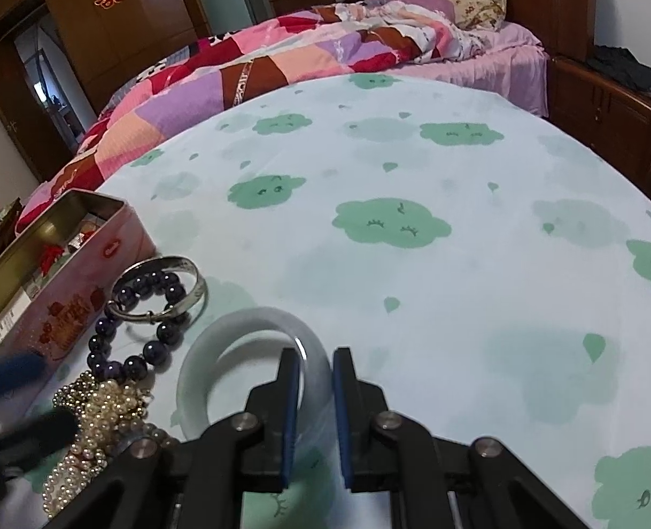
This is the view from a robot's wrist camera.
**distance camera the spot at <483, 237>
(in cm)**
16.1 cm

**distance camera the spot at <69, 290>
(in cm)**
16.6 cm

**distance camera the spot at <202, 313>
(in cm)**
17.2 cm

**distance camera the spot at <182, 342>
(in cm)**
16.1 cm

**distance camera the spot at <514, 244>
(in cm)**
15.2 cm

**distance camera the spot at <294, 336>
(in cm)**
12.4 cm

